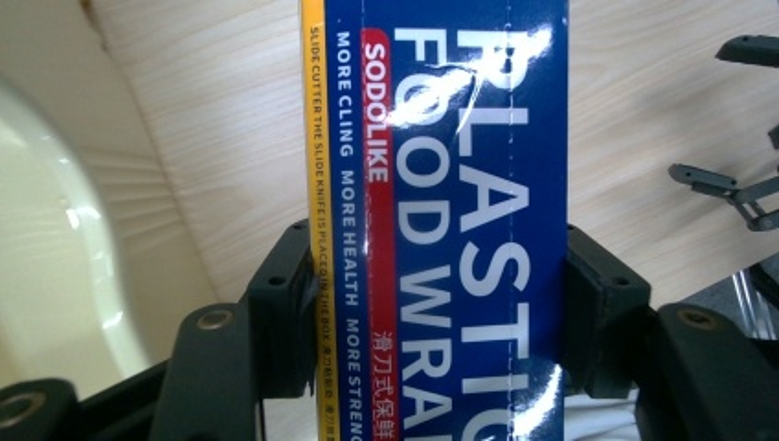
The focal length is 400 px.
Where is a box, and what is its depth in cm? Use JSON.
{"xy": [436, 74], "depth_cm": 7.9}
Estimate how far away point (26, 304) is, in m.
0.279
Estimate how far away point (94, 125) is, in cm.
20.3
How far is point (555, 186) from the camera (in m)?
0.083
